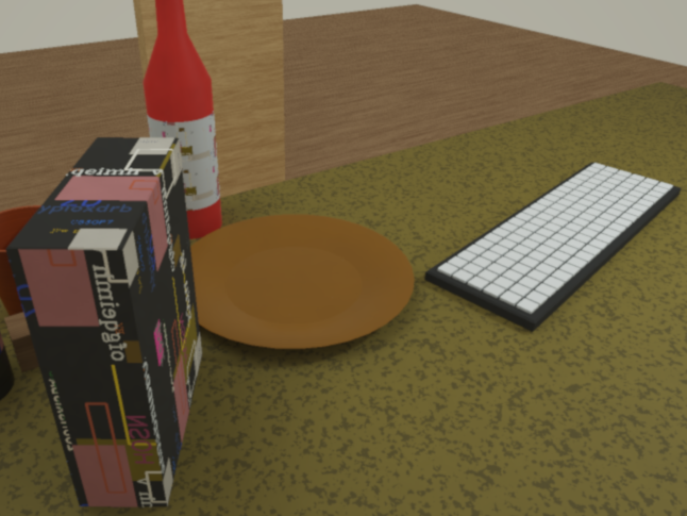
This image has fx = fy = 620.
Camera-to-keyboard near column 553, row 244 range?
Options: 113 cm | 74 cm | 49 cm
=> 74 cm
Report the depth value at the plate near column 298, row 281.
Options: 46 cm | 99 cm | 68 cm
=> 68 cm
how much further is pixel column 157, row 56 than pixel column 85, row 173 from the cam
Options: 25 cm | 241 cm | 53 cm | 113 cm
=> 25 cm
In this picture, how far from the camera is pixel column 3, row 246?
Options: 29 cm | 129 cm | 61 cm | 14 cm
=> 61 cm
Let me know the depth of pixel column 454, row 288.
Options: 67 cm | 39 cm
=> 67 cm
